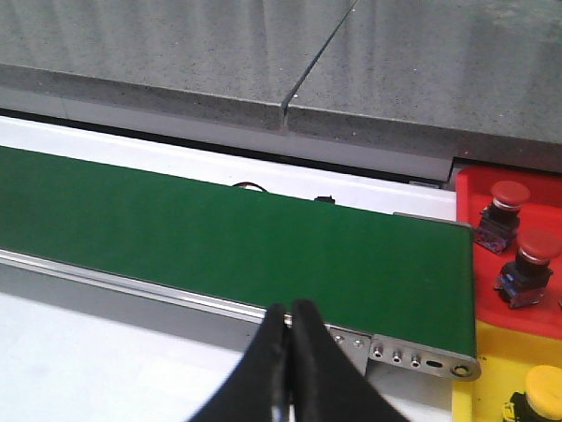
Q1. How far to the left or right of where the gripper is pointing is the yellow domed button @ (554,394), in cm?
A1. 17.6 right

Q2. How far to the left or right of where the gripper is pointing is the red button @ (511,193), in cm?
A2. 22.5 right

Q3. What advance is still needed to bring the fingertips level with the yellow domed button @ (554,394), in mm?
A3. 153

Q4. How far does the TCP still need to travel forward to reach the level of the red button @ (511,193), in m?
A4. 0.359

